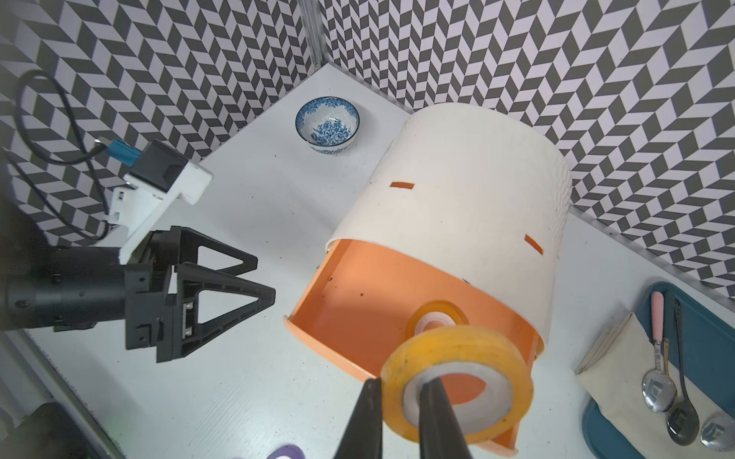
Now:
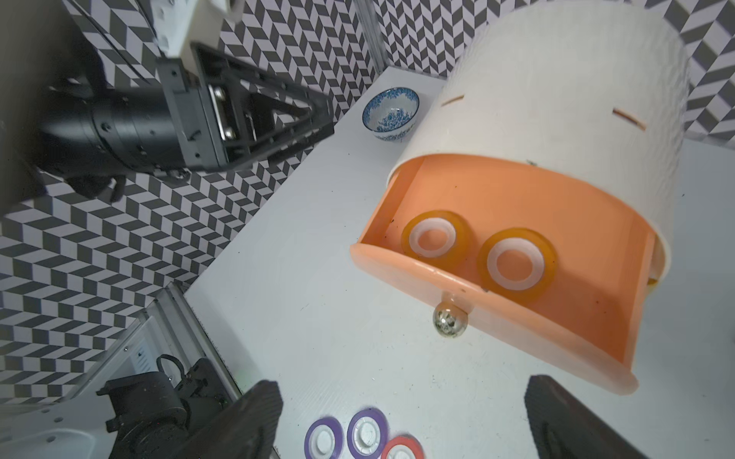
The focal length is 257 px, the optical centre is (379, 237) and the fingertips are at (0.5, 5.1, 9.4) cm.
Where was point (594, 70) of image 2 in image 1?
[511, 193]
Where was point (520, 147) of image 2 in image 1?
[458, 263]
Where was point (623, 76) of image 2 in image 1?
[528, 201]
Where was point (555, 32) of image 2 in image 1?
[480, 139]
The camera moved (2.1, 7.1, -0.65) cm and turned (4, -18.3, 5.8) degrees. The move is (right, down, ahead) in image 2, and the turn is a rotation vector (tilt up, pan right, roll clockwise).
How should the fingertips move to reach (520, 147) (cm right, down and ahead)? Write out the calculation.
Same point in image 1: (458, 263)
Lens distortion: small
With the camera's turn undone = (458, 263) rotated by (-4, 18.3, -5.8) degrees = (567, 273)
Parallax in y = 273 − 147 = 126 px
Pixels from centre = 273 − 237 = 36 px
Depth = (focal length × move down − pixels from centre × move ahead) ÷ parallax = (257 × 7.1 − 36 × (-0.65)) ÷ 126 = (1824.7 − (-23.4)) ÷ 126 = 1848.1 ÷ 126 = 14.7 cm
Right of the camera ≈ 8.1 cm
Down from the camera ≈ -4.8 cm
From the fingertips = (right, down, depth) − fingertips = (8.1, -4.8, 14.7) − (0.5, 5.1, 9.4) = (7.6, -9.9, 5.3) cm
Would closing now pinch that exact spot? no
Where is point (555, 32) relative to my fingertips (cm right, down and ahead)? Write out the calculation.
Same point in image 1: (480, 139)
Lens distortion: small
With the camera's turn undone = (480, 139) rotated by (-4, 18.3, -5.8) degrees = (575, 126)
Parallax in y = 126 − 32 = 94 px
Pixels from centre = 126 − 237 = -111 px
Depth = (focal length × move down − pixels from centre × move ahead) ÷ parallax = (257 × 7.1 − (-111) × (-0.65)) ÷ 94 = (1824.7 − 72.15) ÷ 94 = 1752.55 ÷ 94 = 18.6 cm
Right of the camera ≈ 12.7 cm
Down from the camera ≈ -13.9 cm
From the fingertips = (right, down, depth) − fingertips = (12.7, -13.9, 18.6) − (0.5, 5.1, 9.4) = (12.2, -19.0, 9.2) cm
Would closing now pinch that exact spot? no
